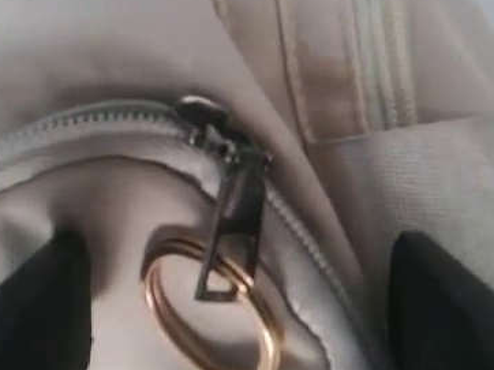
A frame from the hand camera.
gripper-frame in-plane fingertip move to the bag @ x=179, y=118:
1.0 centimeters left, 2.9 centimeters up.
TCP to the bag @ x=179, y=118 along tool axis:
0.5 centimeters.
